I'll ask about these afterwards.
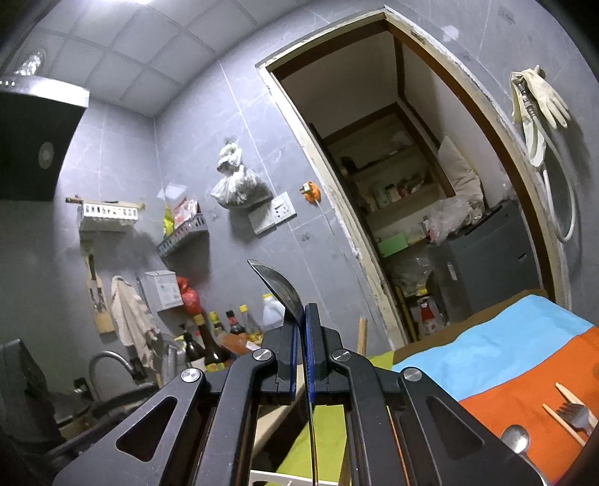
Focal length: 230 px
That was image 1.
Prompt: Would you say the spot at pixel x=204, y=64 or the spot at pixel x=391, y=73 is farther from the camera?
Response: spot at pixel x=391, y=73

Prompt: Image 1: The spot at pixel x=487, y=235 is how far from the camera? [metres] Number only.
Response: 0.811

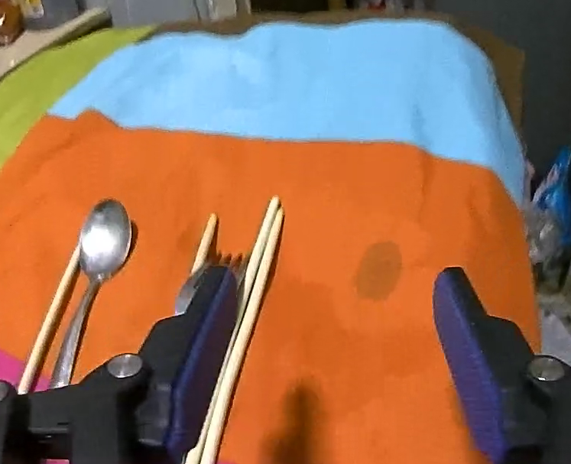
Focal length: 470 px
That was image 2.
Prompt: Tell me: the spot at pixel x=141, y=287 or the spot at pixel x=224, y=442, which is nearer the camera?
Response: spot at pixel x=224, y=442

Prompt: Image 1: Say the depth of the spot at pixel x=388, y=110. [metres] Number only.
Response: 1.717

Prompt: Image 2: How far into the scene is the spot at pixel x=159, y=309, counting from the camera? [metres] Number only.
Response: 0.211

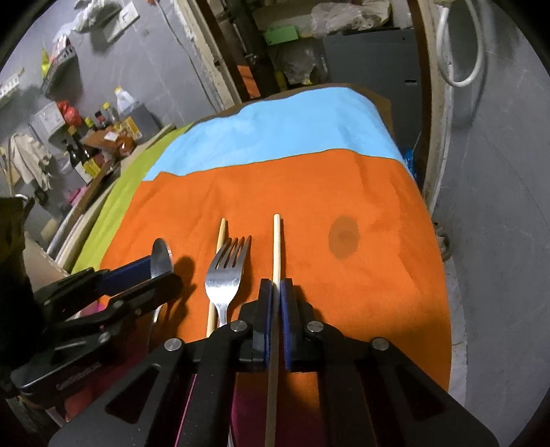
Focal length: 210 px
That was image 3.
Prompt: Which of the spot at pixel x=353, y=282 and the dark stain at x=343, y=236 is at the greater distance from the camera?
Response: dark stain at x=343, y=236

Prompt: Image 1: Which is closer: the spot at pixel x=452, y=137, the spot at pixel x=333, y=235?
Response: spot at pixel x=333, y=235

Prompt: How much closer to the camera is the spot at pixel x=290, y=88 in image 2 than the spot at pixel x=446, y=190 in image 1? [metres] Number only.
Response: 1.227

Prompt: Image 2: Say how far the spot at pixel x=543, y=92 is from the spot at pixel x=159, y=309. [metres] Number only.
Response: 1.121

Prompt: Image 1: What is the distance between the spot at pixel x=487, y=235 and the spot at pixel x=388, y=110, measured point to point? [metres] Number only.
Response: 1.524

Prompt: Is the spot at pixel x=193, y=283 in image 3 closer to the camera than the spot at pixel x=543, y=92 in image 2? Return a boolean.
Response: true

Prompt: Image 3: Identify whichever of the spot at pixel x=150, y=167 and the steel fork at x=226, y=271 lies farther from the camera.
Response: spot at pixel x=150, y=167

